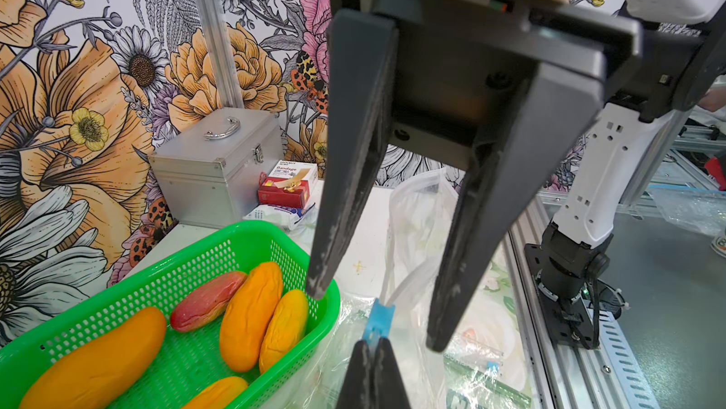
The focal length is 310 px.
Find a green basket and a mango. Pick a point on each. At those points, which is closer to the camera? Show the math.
Green basket: pixel (149, 397), depth ≈ 40.8 cm
Mango: pixel (89, 378), depth ≈ 36.9 cm
Depths: 36.9 < 40.8
Answer: mango
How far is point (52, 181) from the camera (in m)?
0.45
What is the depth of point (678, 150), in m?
0.97
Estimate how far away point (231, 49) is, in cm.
76.1
